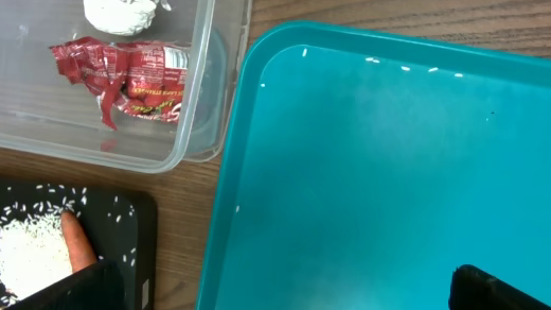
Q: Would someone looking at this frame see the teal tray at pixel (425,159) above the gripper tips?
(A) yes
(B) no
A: A
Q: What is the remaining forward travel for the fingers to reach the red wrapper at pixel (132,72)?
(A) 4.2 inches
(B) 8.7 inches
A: B
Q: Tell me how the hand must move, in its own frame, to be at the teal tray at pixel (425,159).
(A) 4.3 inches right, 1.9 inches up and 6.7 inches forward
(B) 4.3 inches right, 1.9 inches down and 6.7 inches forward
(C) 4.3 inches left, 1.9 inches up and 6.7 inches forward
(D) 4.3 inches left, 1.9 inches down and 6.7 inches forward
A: B
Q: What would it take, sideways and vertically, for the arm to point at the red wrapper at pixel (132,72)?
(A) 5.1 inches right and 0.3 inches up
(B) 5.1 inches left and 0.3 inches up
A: B
